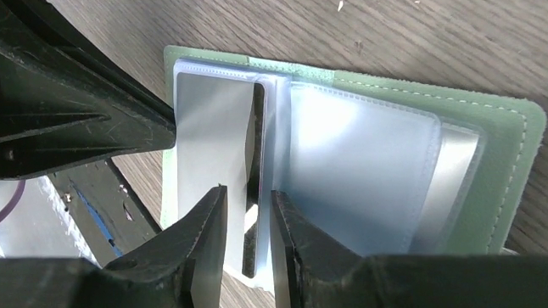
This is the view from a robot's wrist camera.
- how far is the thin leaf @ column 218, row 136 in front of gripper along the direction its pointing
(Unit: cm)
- 3 cm or so.
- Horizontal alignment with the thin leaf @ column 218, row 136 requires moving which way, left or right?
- Left for the thin leaf @ column 218, row 136.
